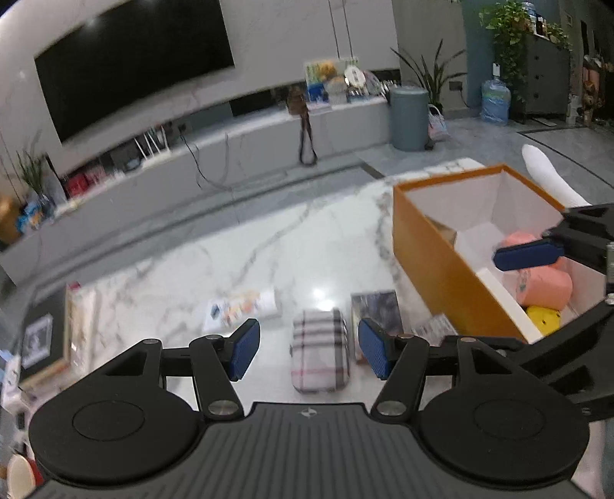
Q1. what is distance of the spot at pixel 108,338 to the camera
I need it in cm. No need to be exact.
A1. 38 cm or so.

Q2. Need to know if the spot at pixel 218,364 is further from the camera than the spot at pixel 269,155. Write 1 for yes and 0 for no.
A2. 0

Q3. camera to the spot at pixel 388,218 distance pls
I need it in cm. No need to be exact.
A3. Its depth is about 49 cm.

